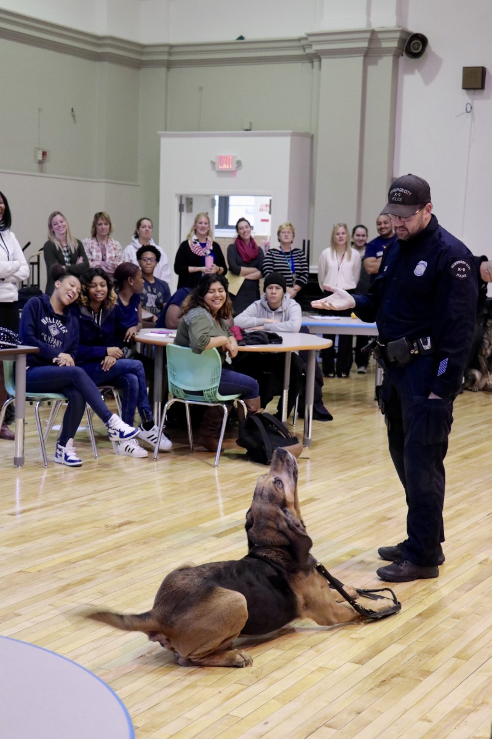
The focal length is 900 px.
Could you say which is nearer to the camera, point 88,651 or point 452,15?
point 88,651

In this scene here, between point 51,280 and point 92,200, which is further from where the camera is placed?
point 92,200

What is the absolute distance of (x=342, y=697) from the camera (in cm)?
278

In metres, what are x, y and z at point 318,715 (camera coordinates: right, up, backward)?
(0.21, -1.03, -2.66)

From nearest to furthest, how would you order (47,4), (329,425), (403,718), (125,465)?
(403,718)
(125,465)
(329,425)
(47,4)

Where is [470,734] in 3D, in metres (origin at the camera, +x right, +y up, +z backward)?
(0.65, -1.05, -2.57)

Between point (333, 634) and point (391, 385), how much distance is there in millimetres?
1099

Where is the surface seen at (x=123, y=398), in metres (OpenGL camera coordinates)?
(-0.85, -0.20, -6.24)

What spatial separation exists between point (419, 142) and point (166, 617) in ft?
32.1

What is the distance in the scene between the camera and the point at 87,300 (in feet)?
20.0

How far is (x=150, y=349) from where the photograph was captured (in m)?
6.99

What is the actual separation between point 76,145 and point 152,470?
7347mm

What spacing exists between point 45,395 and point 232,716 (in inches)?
133

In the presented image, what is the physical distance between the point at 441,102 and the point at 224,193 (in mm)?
3021

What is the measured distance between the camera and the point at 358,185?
11648mm

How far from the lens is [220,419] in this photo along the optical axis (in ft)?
20.4

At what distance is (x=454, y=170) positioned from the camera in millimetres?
11375

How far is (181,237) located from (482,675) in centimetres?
998

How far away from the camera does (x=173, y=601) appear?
2787mm

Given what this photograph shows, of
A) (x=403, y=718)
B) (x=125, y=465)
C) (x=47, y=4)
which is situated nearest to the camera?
(x=403, y=718)

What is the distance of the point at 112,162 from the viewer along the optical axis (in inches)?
489

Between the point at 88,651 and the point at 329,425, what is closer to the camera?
the point at 88,651

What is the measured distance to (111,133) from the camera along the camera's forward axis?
12.3 meters
